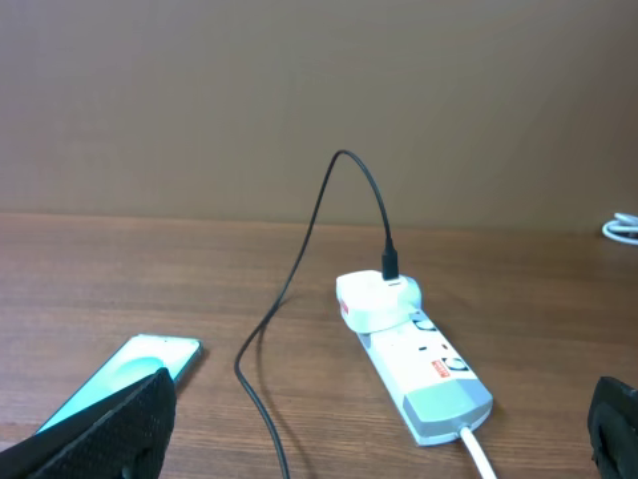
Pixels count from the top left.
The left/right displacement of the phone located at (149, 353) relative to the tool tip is 20 centimetres left.
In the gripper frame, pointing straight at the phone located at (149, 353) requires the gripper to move down.
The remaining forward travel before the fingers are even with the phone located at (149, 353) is 22 centimetres.
